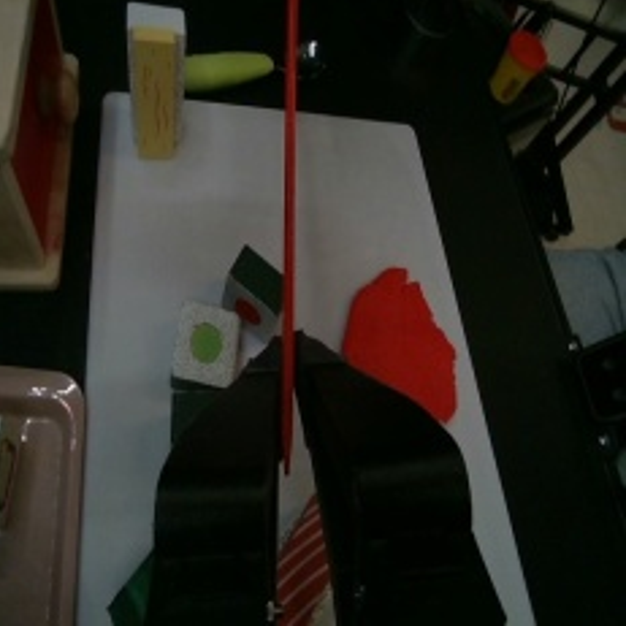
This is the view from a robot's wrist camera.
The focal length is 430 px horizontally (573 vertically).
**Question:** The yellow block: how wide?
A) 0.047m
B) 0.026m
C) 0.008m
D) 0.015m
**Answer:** B

